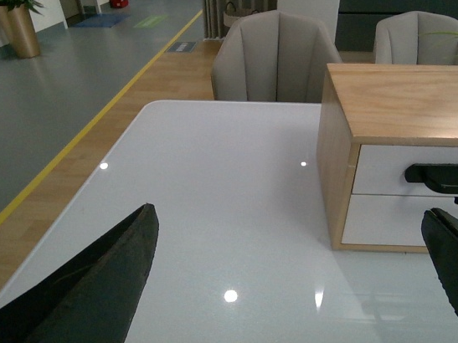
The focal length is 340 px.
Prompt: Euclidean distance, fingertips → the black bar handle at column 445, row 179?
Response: 37.1 cm

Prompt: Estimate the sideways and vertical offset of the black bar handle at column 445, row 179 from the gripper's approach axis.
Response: right: 21.8 cm; down: 16.5 cm

